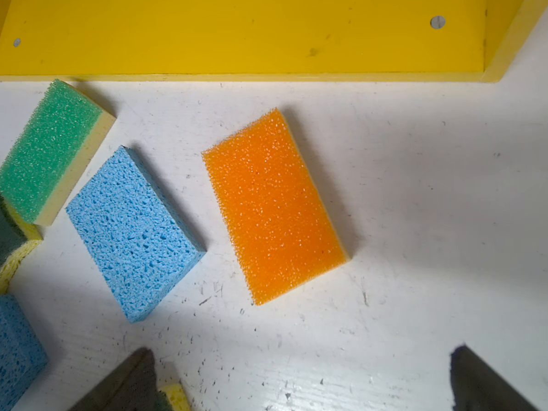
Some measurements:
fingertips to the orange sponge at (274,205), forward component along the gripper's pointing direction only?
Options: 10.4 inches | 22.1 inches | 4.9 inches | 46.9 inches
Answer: 4.9 inches
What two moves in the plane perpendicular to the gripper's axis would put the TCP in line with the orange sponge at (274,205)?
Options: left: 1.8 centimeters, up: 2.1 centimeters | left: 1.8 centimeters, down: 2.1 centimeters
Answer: left: 1.8 centimeters, down: 2.1 centimeters
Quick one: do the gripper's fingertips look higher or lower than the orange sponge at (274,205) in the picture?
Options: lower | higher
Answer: lower
